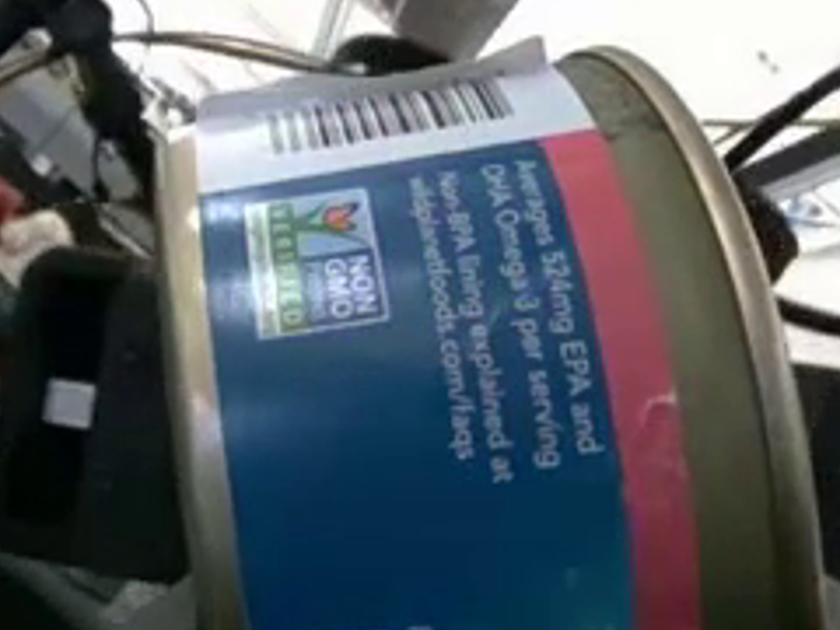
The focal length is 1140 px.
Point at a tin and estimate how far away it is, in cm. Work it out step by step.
Position in the image: (505, 523)
Edges: (186, 525), (802, 437)
Span in the image = sqrt((802 - 186)^2 + (525 - 437)^2) = 622 px
Real span: about 4.6 cm
Distance = focal length * real span / span in the image = 1140 * 4.6 / 622 = 8.4 cm
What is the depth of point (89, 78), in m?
1.030
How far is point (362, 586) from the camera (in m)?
0.081
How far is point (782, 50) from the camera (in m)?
3.276
